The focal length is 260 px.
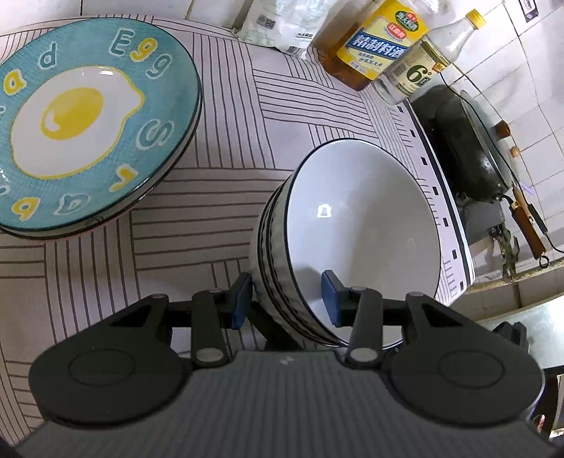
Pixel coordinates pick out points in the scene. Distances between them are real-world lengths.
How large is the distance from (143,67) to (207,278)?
18.1cm

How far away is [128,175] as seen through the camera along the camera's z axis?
0.139 meters

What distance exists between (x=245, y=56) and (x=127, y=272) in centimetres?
27.5

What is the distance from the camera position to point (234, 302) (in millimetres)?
100

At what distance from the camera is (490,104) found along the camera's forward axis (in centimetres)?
58.3

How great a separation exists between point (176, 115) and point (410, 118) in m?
0.460

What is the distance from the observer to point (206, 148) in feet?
0.690

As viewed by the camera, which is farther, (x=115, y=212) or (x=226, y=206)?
(x=226, y=206)

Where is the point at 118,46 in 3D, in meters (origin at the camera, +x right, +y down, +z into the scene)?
(-0.147, -0.157, 0.158)

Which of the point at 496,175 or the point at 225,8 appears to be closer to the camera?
the point at 225,8

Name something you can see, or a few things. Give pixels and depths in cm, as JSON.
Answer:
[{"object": "teal fried-egg plate", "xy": [88, 123], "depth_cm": 14.4}, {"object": "striped tablecloth", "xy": [225, 148], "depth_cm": 22.0}, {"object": "black wok", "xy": [472, 140], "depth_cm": 40.5}]

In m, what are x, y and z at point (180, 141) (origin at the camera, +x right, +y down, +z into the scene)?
(-0.064, -0.050, 0.148)

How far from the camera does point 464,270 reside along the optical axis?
15.24 inches

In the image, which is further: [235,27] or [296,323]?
[235,27]

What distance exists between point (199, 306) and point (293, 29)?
325mm

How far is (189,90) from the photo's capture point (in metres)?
0.164

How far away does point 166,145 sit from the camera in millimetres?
149

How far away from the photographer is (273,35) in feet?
0.876
